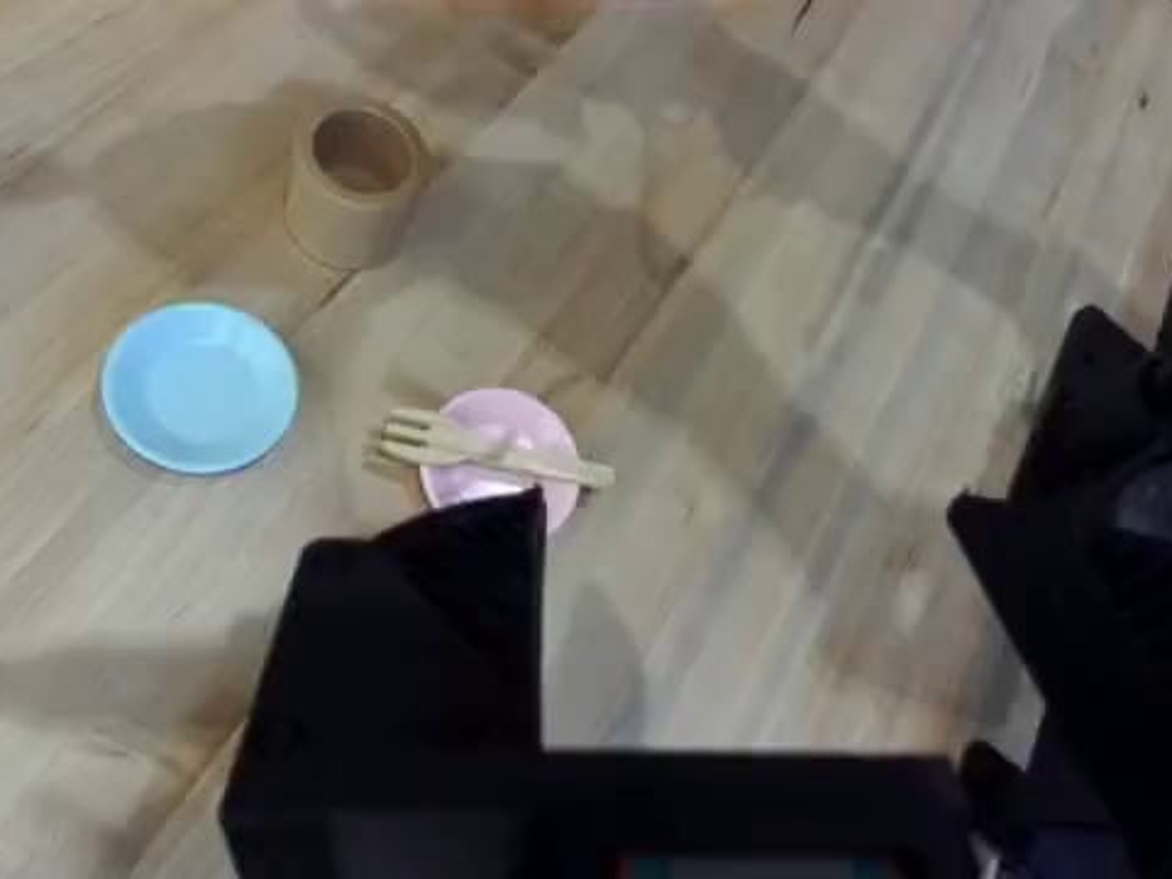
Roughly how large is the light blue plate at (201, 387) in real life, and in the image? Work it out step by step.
Actual size ≈ 7.7 cm
Edges: (200, 303), (200, 472)
Size in pixels = 472 - 303 = 169 px
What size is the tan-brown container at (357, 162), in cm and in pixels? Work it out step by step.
Actual size ≈ 7.7 cm
Edges: (345, 268), (369, 101)
Size in pixels = √((369 - 345)² + (268 - 101)²) = 169 px
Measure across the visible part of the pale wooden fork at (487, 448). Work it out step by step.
Actual size ≈ 11.1 cm
Edges: (385, 431), (612, 469)
Size in pixels = √((612 - 385)² + (469 - 431)²) = 230 px
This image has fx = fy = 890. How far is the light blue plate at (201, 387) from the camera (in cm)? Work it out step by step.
Distance from the camera = focal length × actual size / size in pixels = 890 × 7.7 / 169 = 40.6 cm
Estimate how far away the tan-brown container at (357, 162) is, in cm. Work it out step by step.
Distance from the camera = focal length × actual size / size in pixels = 890 × 7.7 / 169 = 40.6 cm
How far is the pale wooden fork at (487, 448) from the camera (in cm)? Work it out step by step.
Distance from the camera = focal length × actual size / size in pixels = 890 × 11.1 / 230 = 43.0 cm
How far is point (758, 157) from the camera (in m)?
0.560
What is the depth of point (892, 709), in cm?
47.0
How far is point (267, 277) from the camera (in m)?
0.423
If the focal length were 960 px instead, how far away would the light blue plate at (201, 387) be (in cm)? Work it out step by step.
Distance from the camera = focal length × actual size / size in pixels = 960 × 7.7 / 169 = 43.7 cm
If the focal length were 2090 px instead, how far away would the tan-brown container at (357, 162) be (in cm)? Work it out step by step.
Distance from the camera = focal length × actual size / size in pixels = 2090 × 7.7 / 169 = 95.2 cm
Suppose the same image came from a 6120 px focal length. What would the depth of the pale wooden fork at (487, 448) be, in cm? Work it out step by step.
Distance from the camera = focal length × actual size / size in pixels = 6120 × 11.1 / 230 = 295.4 cm
